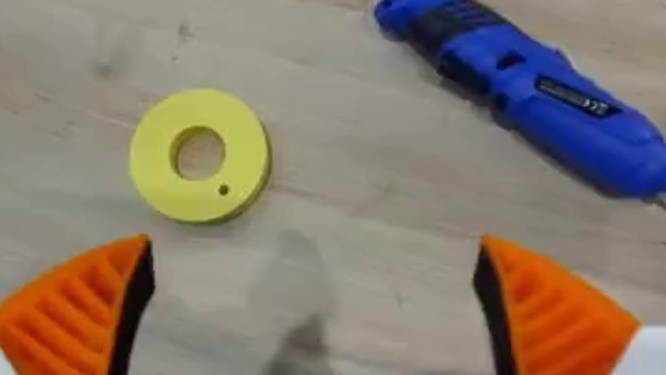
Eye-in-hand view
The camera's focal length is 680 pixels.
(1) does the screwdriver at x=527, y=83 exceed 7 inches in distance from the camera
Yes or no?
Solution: yes
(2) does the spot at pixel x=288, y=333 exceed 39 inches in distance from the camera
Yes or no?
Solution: no
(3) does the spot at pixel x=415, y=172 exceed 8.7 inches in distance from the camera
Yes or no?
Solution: yes
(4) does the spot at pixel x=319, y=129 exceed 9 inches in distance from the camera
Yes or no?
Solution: yes
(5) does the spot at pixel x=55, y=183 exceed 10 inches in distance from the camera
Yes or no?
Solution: yes
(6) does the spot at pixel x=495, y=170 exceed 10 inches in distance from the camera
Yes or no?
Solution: yes
